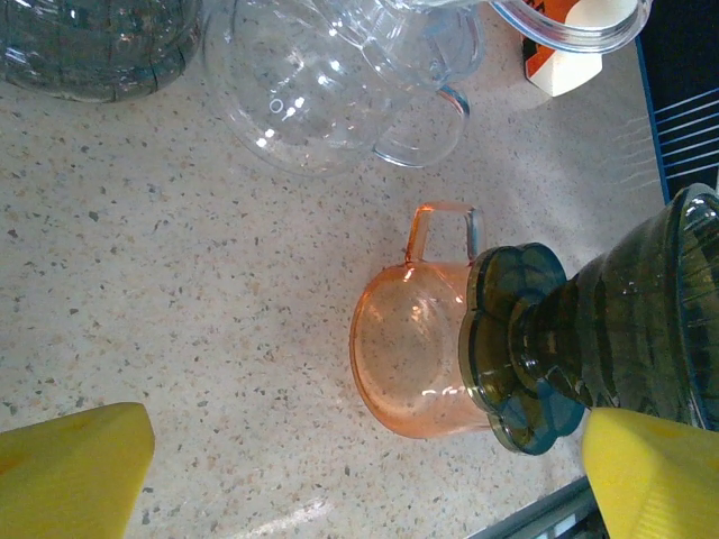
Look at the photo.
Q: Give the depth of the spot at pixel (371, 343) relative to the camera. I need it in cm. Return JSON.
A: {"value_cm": 25.5}
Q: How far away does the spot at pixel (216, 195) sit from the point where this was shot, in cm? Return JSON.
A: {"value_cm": 21.5}
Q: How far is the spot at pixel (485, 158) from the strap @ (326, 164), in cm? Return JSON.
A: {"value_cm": null}
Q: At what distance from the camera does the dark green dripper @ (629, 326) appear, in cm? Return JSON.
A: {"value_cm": 13.2}
